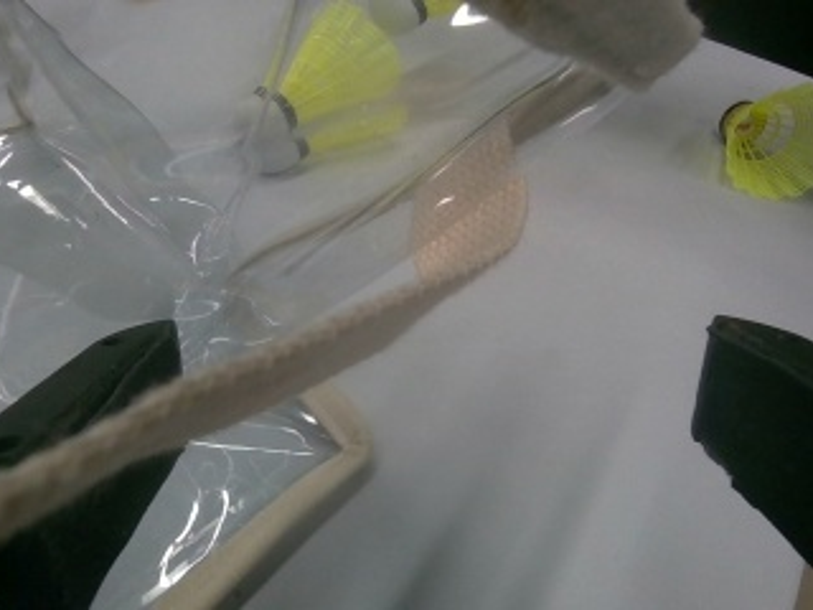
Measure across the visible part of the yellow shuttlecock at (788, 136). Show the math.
Actual size ≈ 6.1 cm
Edges: (775, 92), (805, 192)
Apparent size = √((805 - 775)² + (192 - 92)²) = 104 px
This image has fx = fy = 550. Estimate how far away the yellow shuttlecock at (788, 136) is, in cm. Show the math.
Depth = focal length · actual size / apparent size = 550 · 6.1 / 104 = 32.3 cm
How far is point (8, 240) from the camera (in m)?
0.212
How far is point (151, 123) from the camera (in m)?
0.280
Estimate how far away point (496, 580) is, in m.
0.154
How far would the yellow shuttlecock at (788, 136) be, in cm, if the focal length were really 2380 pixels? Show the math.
Depth = focal length · actual size / apparent size = 2380 · 6.1 / 104 = 139.6 cm
